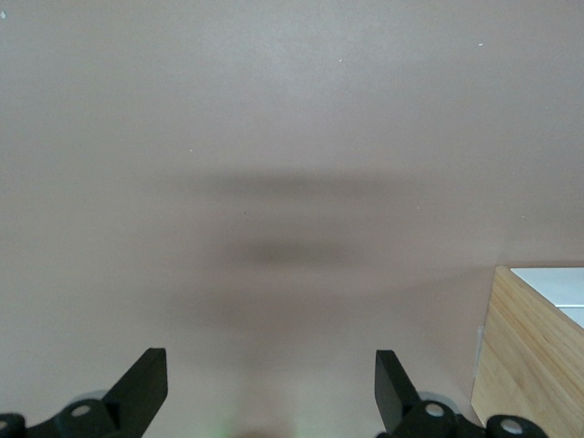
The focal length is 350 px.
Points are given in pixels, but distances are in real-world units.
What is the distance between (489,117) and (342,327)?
35.6cm

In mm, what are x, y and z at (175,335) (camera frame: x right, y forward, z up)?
(-188, 556, -177)

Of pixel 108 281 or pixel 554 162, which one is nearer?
pixel 554 162

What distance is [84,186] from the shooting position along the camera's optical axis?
47.8 cm

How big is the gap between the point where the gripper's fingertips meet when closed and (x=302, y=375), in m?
0.456

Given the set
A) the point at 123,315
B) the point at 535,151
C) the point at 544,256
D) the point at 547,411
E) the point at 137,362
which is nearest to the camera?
the point at 137,362

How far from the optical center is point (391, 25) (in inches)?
16.01

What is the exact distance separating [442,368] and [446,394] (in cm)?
5.8

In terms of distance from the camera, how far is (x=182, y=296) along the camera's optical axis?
532mm

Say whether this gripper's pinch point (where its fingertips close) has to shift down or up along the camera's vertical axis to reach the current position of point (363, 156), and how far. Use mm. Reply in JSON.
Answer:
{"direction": "up", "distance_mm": 148}

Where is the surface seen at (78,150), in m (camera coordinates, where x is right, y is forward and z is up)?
(-0.284, 0.461, 0.096)

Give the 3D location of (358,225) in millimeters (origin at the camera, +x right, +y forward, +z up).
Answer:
(88, 490, -4)

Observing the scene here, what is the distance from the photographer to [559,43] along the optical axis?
1.350 ft

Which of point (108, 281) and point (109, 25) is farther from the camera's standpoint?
point (108, 281)

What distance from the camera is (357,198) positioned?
0.477 meters

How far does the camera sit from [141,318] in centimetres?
54.7

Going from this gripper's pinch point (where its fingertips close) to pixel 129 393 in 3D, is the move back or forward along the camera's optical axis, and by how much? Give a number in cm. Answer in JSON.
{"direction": "back", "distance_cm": 4.9}

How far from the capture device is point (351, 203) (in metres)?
0.480

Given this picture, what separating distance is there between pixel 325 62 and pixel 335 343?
0.406 metres

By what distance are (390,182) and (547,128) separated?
0.206 metres

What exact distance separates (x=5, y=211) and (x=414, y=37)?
58.8cm

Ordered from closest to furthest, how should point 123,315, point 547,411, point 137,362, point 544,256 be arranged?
point 137,362, point 547,411, point 544,256, point 123,315

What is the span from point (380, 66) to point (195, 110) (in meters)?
0.233

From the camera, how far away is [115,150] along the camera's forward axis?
46.0 cm

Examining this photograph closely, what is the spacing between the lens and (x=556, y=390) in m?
0.395

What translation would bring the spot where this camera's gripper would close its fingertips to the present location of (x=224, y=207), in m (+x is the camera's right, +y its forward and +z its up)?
(-0.087, 0.320, 0.083)

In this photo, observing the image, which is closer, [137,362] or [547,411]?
[137,362]
